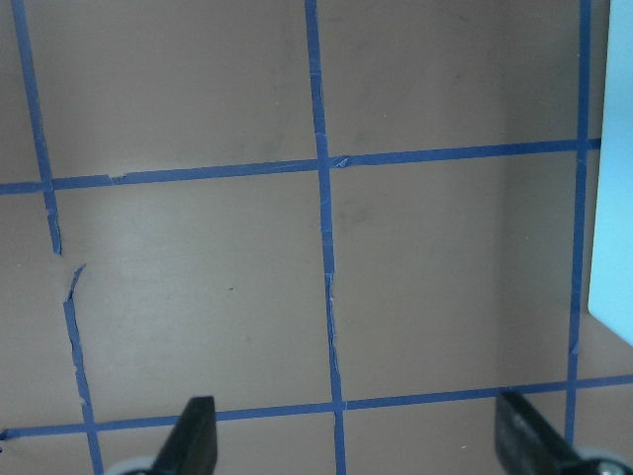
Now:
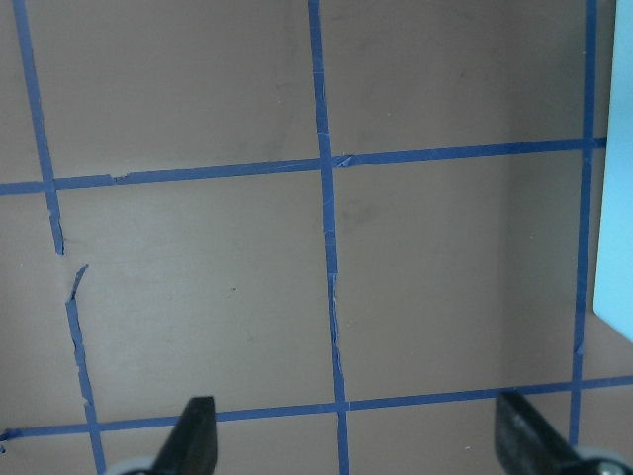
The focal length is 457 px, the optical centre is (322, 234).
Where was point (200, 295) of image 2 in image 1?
[197, 295]
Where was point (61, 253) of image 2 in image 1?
[59, 253]
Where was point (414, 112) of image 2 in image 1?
[411, 113]
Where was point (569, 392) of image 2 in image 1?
[564, 391]
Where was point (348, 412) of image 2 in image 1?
[345, 411]
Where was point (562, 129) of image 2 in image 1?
[557, 130]
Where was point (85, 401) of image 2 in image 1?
[82, 400]
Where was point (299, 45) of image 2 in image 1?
[296, 46]
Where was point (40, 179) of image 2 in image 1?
[38, 179]
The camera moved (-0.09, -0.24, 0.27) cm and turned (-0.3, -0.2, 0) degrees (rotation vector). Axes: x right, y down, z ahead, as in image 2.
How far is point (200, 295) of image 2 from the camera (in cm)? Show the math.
In image 1: (197, 295)
Lens distortion: small
With the camera's turn undone = (197, 295) rotated by (0.3, 0.2, 0) degrees = (199, 293)
Disparity in y = 293 - 295 = -2 px, too small to triangulate
Estimated depth ≈ 43.0 cm
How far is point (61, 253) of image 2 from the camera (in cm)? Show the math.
In image 1: (59, 253)
Lens distortion: small
With the camera's turn undone = (59, 253) rotated by (0.3, 0.2, 0) degrees = (61, 251)
Disparity in y = 251 - 253 = -2 px, too small to triangulate
Estimated depth ≈ 41.7 cm
